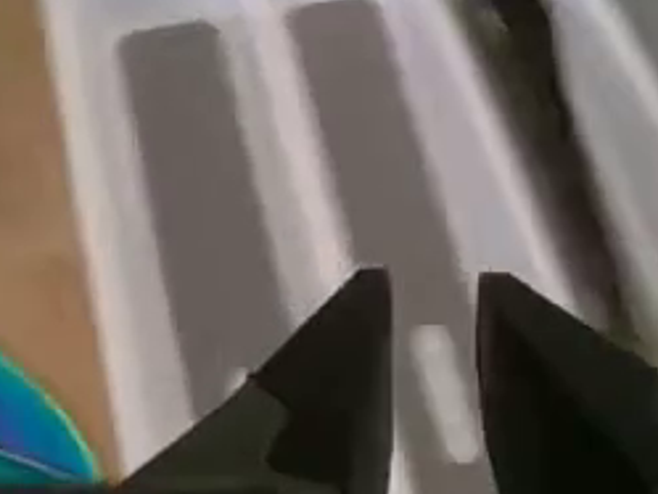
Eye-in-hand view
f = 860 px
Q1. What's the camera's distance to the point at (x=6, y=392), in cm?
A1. 26.0 cm or so.

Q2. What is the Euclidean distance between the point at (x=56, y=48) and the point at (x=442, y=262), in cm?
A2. That's roughly 13.6 cm.

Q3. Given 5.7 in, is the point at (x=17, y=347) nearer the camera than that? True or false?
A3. False.

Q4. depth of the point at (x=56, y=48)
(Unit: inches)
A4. Its depth is about 9.6 in.

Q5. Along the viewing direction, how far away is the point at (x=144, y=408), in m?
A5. Its depth is about 0.218 m.

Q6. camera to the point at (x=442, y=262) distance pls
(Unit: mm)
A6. 281 mm or so.

